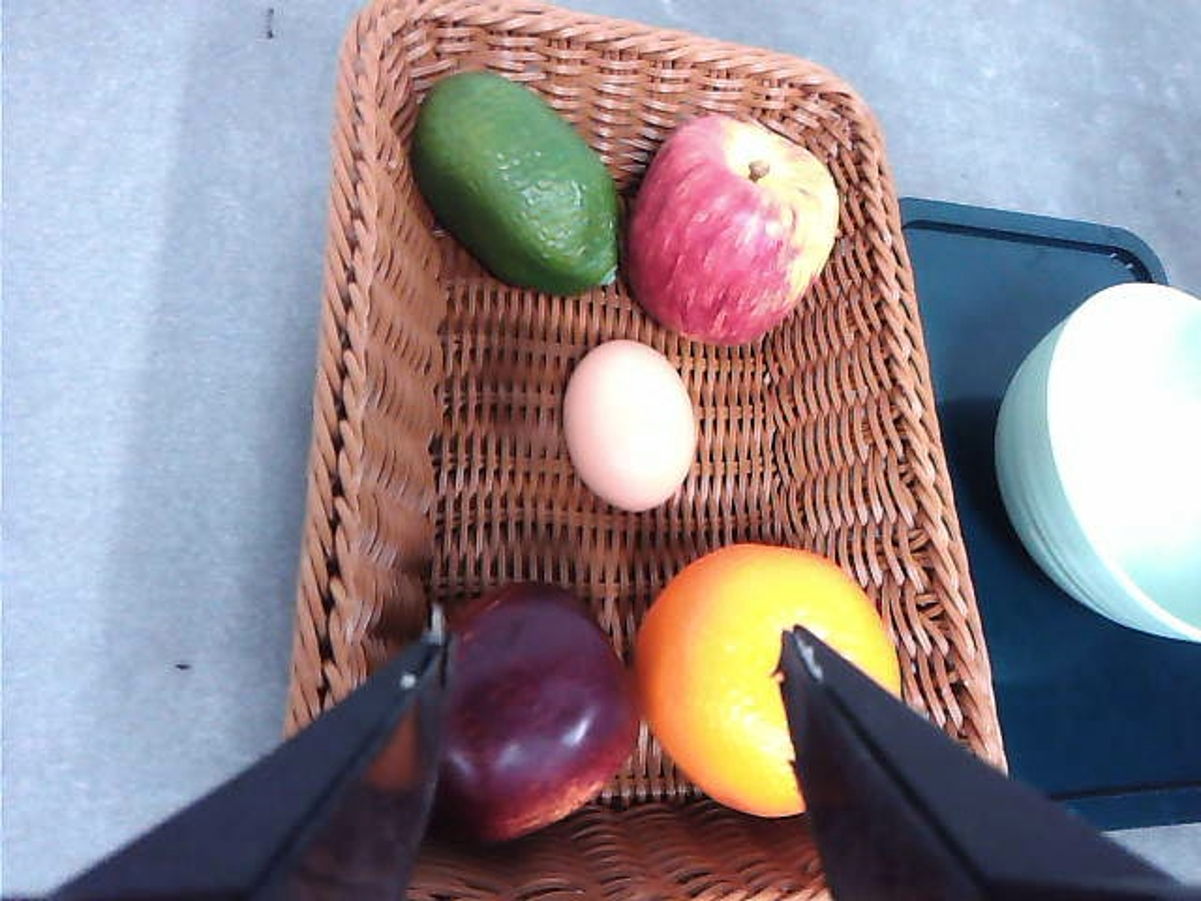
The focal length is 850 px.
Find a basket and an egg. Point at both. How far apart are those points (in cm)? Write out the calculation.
Basket: pixel (447, 496), depth ≈ 28.7 cm
Egg: pixel (627, 404), depth ≈ 27.7 cm
Offset across the image ≈ 6.8 cm
Depth offset = 28.7 - 27.7 = 1.0 cm
Straight-line distance = sqrt(offset across the image^2 + depth offset^2) = sqrt(6.8^2 + 1.0^2) = 6.9 cm
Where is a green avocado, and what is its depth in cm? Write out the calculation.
Position in the image: (511, 179)
Edges: (428, 96), (611, 279)
Span in the image = sqrt((611 - 428)^2 + (279 - 96)^2) = 259 px
Physical span ≈ 8.6 cm
Distance = focal length * physical span / span in the image = 850 * 8.6 / 259 = 28.2 cm
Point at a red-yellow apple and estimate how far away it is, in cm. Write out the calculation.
Position in the image: (736, 207)
Edges: (679, 331), (777, 135)
Span in the image = sqrt((777 - 679)^2 + (331 - 135)^2) = 219 px
Physical span ≈ 7.6 cm
Distance = focal length * physical span / span in the image = 850 * 7.6 / 219 = 29.5 cm
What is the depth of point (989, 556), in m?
0.351
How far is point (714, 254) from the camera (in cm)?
27.9
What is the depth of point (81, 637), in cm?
25.4
